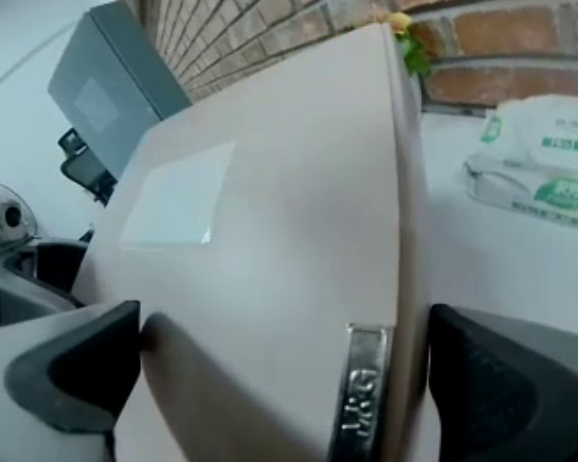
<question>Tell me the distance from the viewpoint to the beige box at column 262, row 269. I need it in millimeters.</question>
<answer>96 mm.</answer>
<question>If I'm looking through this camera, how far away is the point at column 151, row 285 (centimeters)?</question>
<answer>12.1 cm.</answer>
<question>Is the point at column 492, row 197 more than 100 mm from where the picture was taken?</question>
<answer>Yes.</answer>
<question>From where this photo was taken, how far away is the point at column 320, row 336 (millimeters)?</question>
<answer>76 mm.</answer>
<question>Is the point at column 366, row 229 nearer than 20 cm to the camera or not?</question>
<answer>Yes.</answer>
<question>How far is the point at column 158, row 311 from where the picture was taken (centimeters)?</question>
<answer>11.4 cm.</answer>
